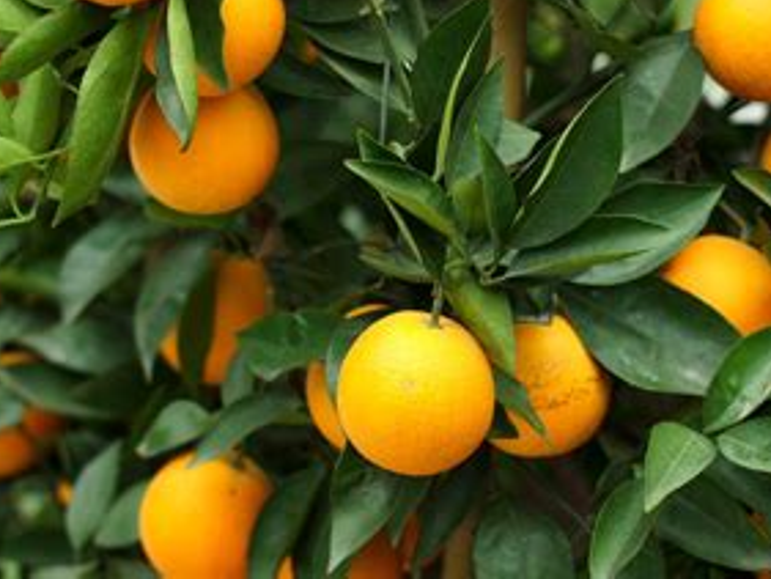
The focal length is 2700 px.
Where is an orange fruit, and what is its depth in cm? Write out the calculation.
Pixel: (415, 393)
Edges: (401, 311), (429, 473)
Size in the image = √((429 − 401)² + (473 − 311)²) = 164 px
True size ≈ 7.0 cm
Depth = focal length × true size / size in the image = 2700 × 7.0 / 164 = 115.2 cm
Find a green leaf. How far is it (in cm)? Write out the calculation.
Pixel: (102, 113)
Edges: (67, 218), (133, 15)
Size in the image = √((133 − 67)² + (218 − 15)²) = 213 px
True size ≈ 9.4 cm
Depth = focal length × true size / size in the image = 2700 × 9.4 / 213 = 119.2 cm
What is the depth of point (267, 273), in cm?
143.2
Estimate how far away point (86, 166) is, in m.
1.198
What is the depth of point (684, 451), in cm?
116.0
